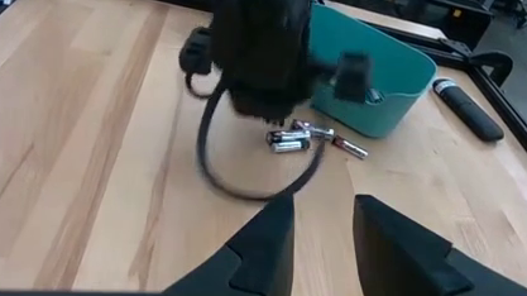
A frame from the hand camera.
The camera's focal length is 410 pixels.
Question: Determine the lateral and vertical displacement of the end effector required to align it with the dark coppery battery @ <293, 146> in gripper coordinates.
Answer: Move the gripper 0.1 in left and 4.3 in down.

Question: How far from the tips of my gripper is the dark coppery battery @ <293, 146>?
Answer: Something like 13.2 in.

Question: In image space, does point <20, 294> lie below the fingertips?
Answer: Yes.

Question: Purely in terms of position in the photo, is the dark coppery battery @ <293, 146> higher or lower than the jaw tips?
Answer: In the photo, the dark coppery battery @ <293, 146> appears higher than the jaw tips.

